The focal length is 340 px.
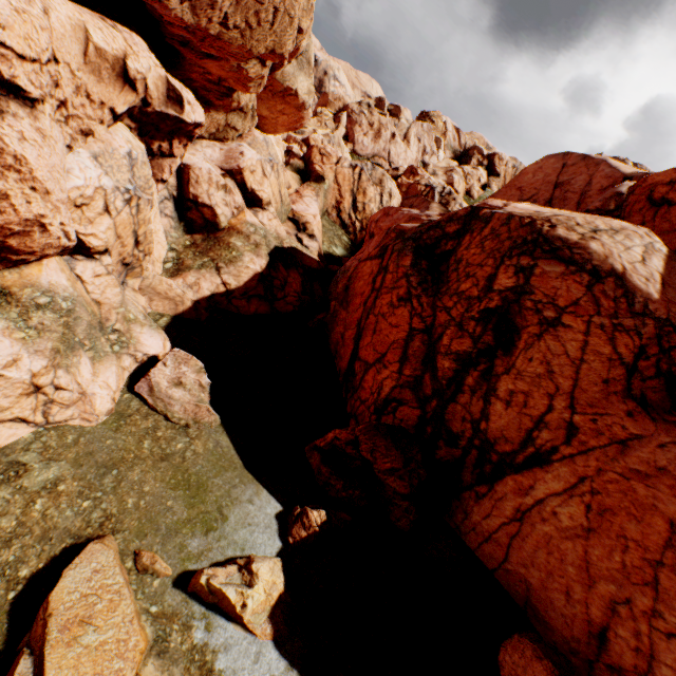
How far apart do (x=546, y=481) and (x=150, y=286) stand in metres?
18.8

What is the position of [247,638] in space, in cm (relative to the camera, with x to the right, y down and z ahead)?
(-226, 753, 847)

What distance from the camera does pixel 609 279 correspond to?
11266 millimetres

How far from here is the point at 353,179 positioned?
3684 cm

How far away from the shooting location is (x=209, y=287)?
19750 millimetres

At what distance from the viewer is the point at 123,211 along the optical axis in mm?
12742

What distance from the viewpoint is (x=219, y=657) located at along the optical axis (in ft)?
26.2

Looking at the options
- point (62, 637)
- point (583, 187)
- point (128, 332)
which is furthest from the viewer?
point (583, 187)

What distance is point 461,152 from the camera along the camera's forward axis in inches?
2672

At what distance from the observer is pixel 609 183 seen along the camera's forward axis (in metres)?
29.1

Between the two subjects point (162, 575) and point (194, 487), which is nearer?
point (162, 575)

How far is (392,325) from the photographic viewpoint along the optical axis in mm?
15312

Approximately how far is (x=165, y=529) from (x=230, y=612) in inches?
113

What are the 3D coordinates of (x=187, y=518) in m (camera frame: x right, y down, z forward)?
(-4.53, 5.42, 10.18)

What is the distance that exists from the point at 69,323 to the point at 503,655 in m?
15.9

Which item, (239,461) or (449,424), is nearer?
(239,461)

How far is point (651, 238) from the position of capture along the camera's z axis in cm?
1257

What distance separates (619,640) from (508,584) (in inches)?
115

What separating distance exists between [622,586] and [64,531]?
15.3m

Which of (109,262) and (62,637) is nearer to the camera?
(62,637)

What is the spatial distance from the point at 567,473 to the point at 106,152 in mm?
19432

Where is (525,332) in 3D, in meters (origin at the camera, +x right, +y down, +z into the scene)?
(6.67, -0.21, 12.03)

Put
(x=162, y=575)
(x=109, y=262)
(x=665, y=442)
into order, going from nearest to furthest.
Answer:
(x=162, y=575) < (x=665, y=442) < (x=109, y=262)
